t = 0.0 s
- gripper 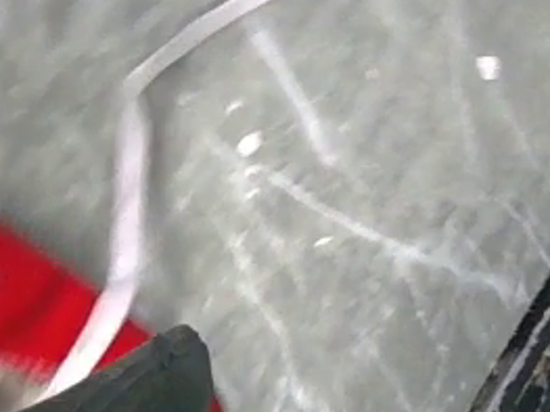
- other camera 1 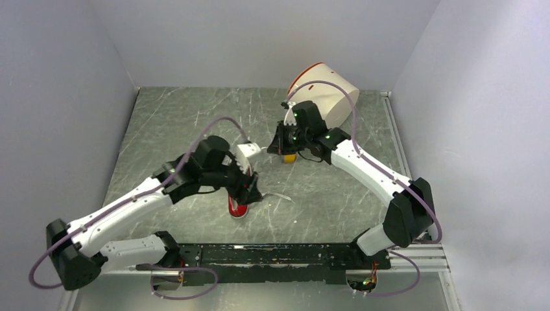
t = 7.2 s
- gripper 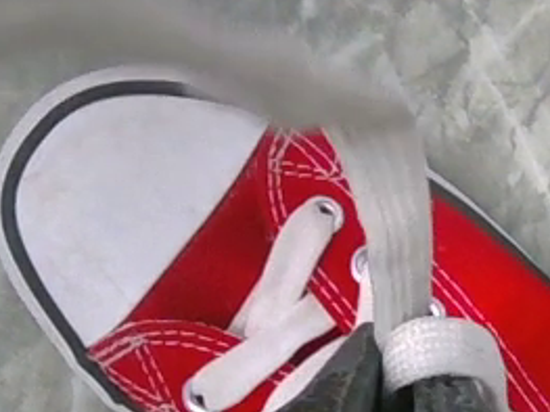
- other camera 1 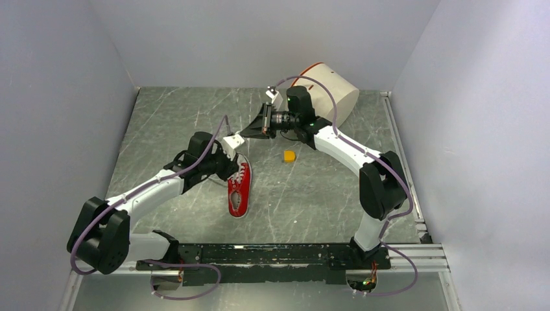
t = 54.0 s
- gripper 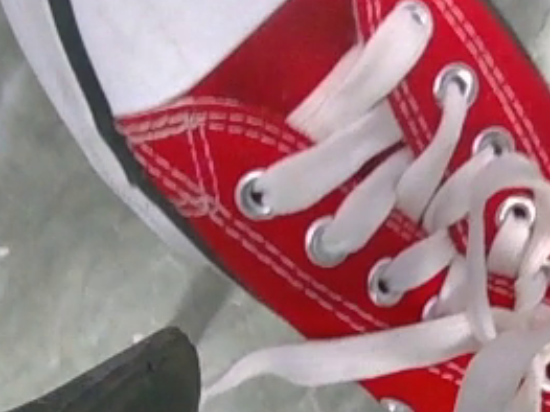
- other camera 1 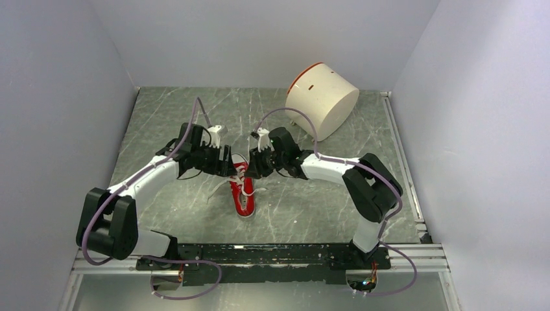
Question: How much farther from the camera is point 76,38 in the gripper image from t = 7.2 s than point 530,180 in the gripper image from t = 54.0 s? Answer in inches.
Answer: 2.9 inches.

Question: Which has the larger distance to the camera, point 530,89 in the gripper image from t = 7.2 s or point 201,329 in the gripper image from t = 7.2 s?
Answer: Point 530,89 in the gripper image from t = 7.2 s.

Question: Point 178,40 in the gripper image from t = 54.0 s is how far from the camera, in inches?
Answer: 6.6 inches.

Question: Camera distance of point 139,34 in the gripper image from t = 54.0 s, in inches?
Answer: 6.5 inches.

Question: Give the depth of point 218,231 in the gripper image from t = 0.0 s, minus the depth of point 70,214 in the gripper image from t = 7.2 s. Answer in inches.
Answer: 5.6 inches.

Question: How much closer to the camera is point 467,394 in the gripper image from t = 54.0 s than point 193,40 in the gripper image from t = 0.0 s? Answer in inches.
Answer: 6.7 inches.

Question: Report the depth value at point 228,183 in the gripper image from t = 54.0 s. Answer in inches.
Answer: 6.9 inches.

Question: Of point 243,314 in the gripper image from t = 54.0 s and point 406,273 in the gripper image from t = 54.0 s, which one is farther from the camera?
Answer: Point 243,314 in the gripper image from t = 54.0 s.

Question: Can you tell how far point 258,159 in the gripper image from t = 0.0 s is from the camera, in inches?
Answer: 13.9 inches.

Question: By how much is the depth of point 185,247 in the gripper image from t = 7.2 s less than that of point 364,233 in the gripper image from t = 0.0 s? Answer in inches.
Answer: 6.1 inches.

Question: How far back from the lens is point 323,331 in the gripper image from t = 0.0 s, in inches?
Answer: 13.9 inches.

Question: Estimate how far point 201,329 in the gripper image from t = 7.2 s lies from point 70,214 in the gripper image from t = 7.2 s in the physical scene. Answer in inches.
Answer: 1.5 inches.

